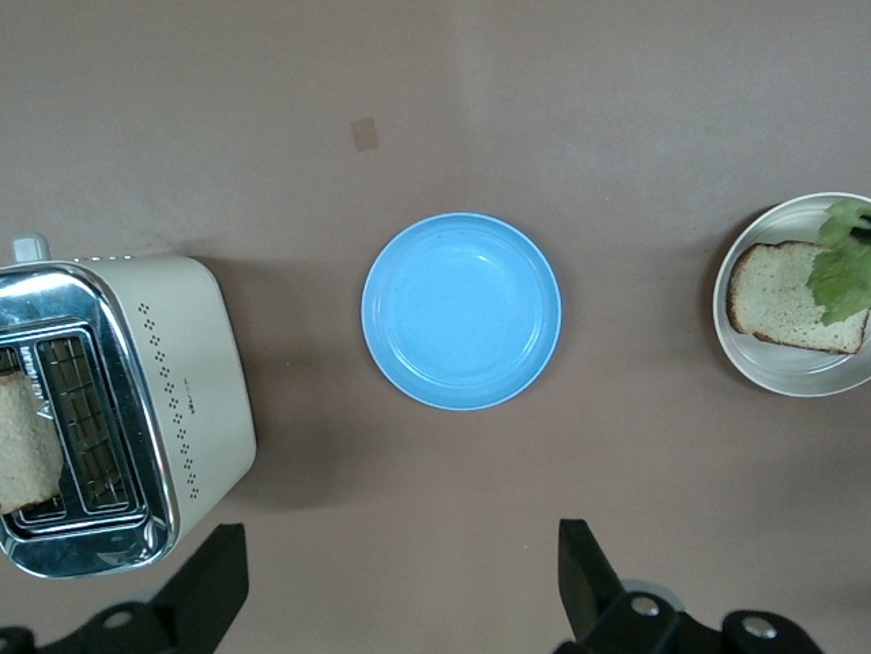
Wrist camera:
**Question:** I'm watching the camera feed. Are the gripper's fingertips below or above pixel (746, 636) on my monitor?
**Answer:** above

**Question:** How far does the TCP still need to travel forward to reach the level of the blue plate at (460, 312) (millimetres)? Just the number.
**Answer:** 383

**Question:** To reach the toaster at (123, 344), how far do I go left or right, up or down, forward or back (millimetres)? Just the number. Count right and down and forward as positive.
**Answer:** [-224, -34, 226]

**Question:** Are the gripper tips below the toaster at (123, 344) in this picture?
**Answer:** yes

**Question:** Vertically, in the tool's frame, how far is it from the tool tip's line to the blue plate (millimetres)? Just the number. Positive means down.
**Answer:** -49

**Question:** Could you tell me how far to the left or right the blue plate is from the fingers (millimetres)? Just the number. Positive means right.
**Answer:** 31

